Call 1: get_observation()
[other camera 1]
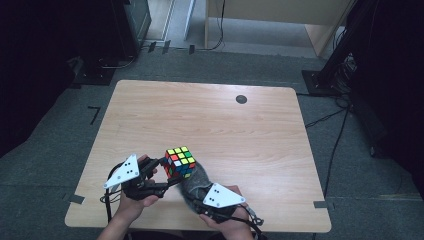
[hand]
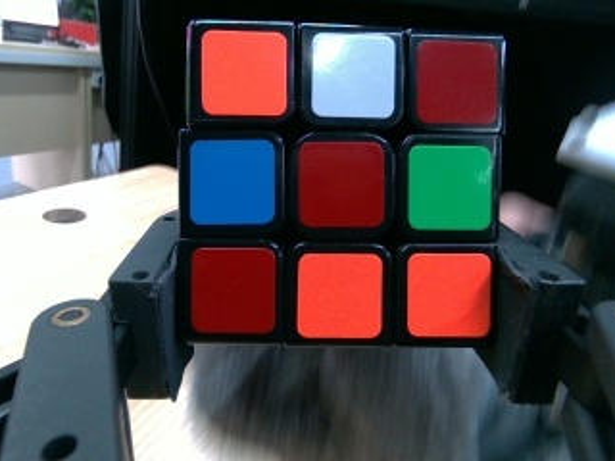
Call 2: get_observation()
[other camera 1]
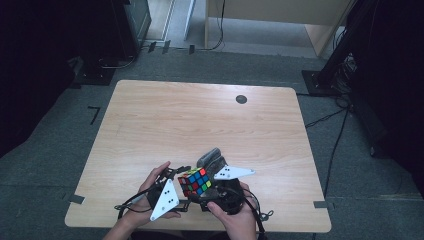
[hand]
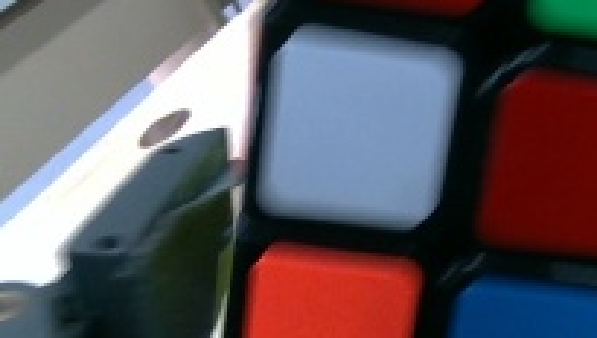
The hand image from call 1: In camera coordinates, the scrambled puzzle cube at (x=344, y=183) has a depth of 0.083 m.
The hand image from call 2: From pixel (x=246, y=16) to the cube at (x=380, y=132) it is 0.596 m.
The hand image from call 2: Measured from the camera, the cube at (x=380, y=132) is 0.080 m away.
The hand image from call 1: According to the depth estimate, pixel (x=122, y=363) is 0.071 m from the camera.
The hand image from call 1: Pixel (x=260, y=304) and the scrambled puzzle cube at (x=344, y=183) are 0.029 m apart.
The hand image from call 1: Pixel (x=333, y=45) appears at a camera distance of 0.080 m.
